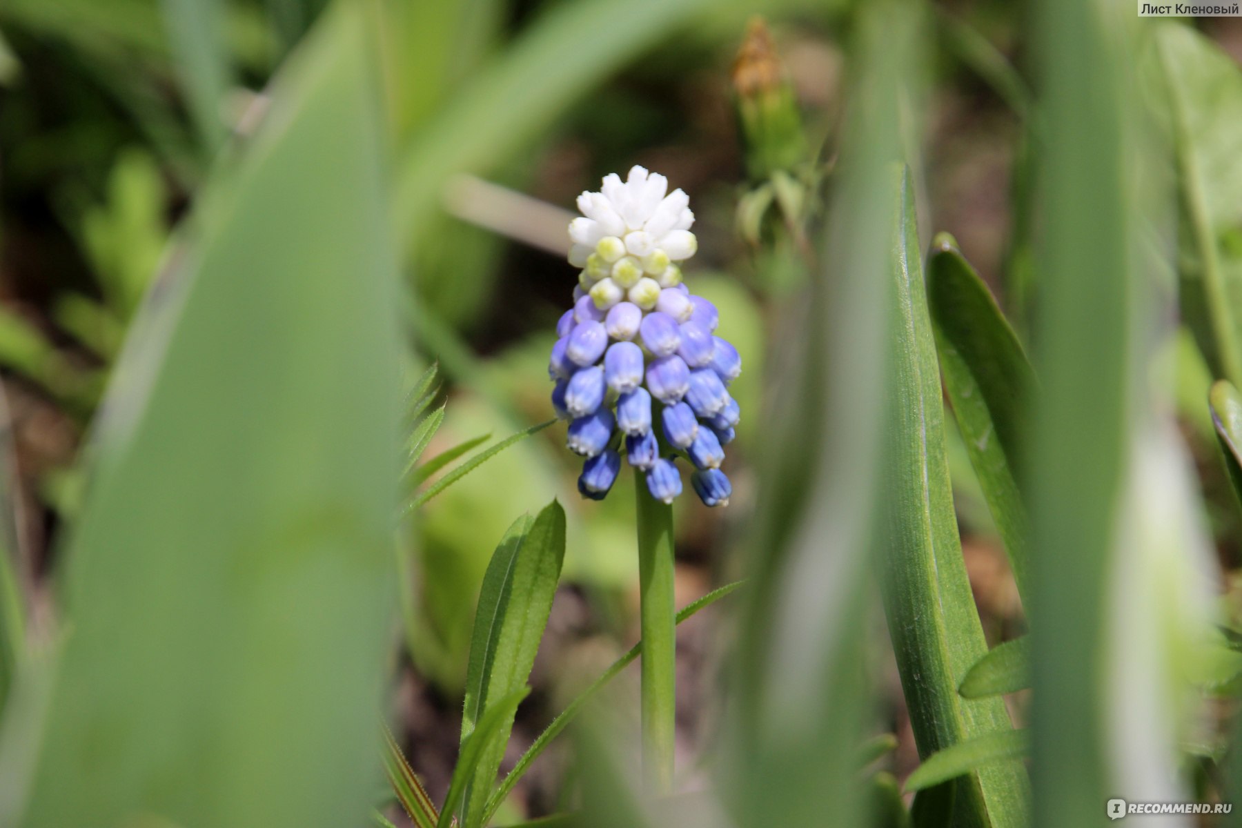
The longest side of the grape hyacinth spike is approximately 0.03 m.
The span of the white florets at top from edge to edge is 0.01 m.
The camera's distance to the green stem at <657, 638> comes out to 0.13 m.
